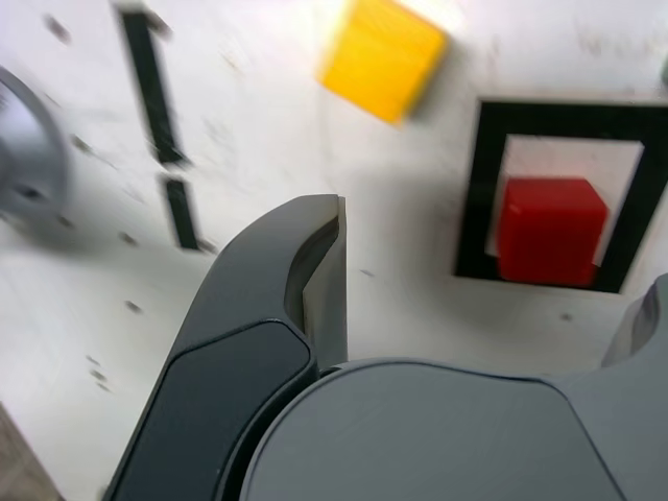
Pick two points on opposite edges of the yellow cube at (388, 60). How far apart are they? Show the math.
Physical span ≈ 3.9 cm
Edge pixels: (340, 33), (426, 81)
Span in pixels = sqrt((426 - 340)^2 + (81 - 33)^2) = 98 px
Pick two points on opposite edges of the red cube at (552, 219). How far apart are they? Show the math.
Physical span ≈ 5.2 cm
Edge pixels: (549, 283), (554, 179)
Span in pixels = sqrt((554 - 549)^2 + (283 - 179)^2) = 104 px
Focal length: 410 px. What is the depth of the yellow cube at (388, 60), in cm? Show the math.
Depth = focal length * physical span / span in pixels = 410 * 3.9 / 98 = 16.3 cm
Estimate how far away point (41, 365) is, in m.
0.408
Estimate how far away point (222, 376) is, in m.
0.067
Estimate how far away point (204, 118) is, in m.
0.233
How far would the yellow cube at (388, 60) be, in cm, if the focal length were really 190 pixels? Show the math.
Depth = focal length * physical span / span in pixels = 190 * 3.9 / 98 = 7.6 cm
